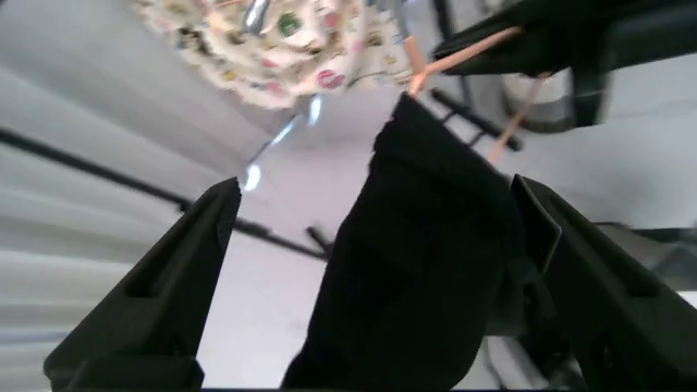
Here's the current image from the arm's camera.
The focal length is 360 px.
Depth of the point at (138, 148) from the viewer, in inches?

51.4 inches

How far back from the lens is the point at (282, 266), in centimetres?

146.6 centimetres

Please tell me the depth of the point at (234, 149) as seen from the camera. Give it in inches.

63.2 inches

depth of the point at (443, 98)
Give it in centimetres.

136.2 centimetres

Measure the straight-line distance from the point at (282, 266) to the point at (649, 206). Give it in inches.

49.2 inches

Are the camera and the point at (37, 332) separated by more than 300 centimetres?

No

